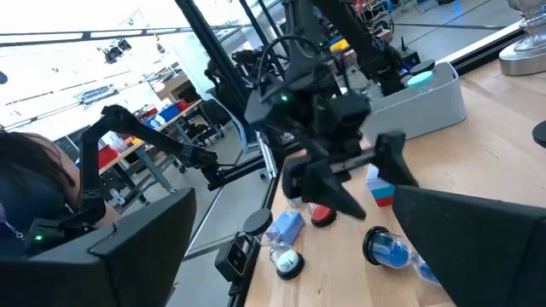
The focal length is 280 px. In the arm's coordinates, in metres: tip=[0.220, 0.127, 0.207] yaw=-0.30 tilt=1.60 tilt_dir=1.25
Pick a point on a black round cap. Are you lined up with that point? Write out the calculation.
Black round cap: at (257, 224)
Spot straight below the gripper: below the picture
Gap right in the picture ≈ -0.111 m
Gap up in the picture ≈ 0.230 m
Picture right, in the arm's axes = (cos(yaw), sin(yaw)) = (cos(-0.30), sin(-0.30)) = (0.955, -0.296)
Picture up, in the arm's axes = (-sin(yaw), cos(yaw)) = (0.296, 0.955)
Move = gap right × picture right + gap up × picture up = -0.111 × (0.955, -0.296) + 0.230 × (0.296, 0.955) = (-0.038, 0.253) m
Goal = tip + move = (0.220, 0.127) + (-0.038, 0.253) = (0.182, 0.380) m
Distance to move = √((-0.038)² + 0.253²) = 0.256 m
Lined up (within 0.02 m)? 0.256 ≥ 0.02, so no
